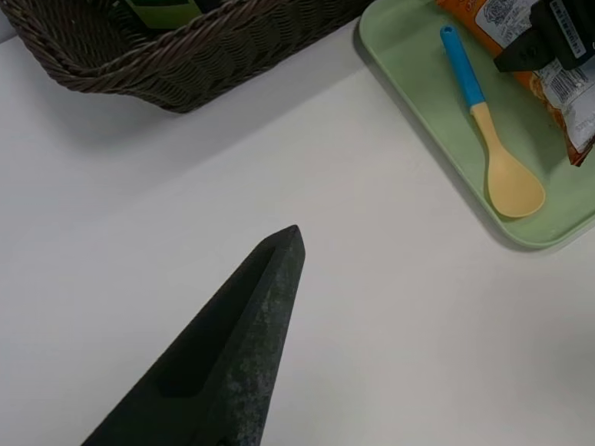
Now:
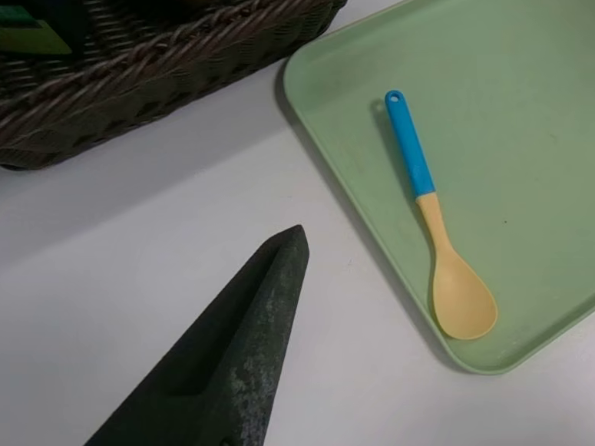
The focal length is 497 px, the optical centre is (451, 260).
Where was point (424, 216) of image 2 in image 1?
[477, 122]
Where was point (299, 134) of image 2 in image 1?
[374, 70]
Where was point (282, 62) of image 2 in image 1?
[359, 17]
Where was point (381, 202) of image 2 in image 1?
[442, 115]
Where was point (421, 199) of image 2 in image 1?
[474, 109]
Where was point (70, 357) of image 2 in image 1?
[210, 243]
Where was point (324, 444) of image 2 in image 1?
[401, 306]
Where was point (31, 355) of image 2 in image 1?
[183, 242]
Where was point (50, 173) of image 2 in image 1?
[194, 114]
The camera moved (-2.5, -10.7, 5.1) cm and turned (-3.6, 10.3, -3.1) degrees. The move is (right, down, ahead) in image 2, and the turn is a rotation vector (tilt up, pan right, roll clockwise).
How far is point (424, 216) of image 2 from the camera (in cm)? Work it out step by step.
Match in image 1: (477, 122)
Lens distortion: small
Without the rotation = (477, 122) rotated by (3.6, -10.3, 3.1) degrees = (395, 86)
Shift in y = 86 − 216 = -130 px
Pixels from centre = 86 − 260 = -174 px
Depth = (focal length × move down − pixels from centre × move ahead) ÷ shift = (497 × (-10.7) − (-174) × 5.1) ÷ (-130) = (-5317.9 − (-887.4)) ÷ (-130) = -4430.5 ÷ (-130) = 34.1 cm
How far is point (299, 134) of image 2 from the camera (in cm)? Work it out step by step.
Match in image 1: (374, 70)
Lens distortion: small
Without the rotation = (374, 70) rotated by (3.6, -10.3, 3.1) degrees = (288, 17)
Shift in y = 17 − 134 = -117 px
Pixels from centre = 17 − 260 = -243 px
Depth = (focal length × move down − pixels from centre × move ahead) ÷ shift = (497 × (-10.7) − (-243) × 5.1) ÷ (-117) = (-5317.9 − (-1239.3)) ÷ (-117) = -4078.6 ÷ (-117) = 34.9 cm
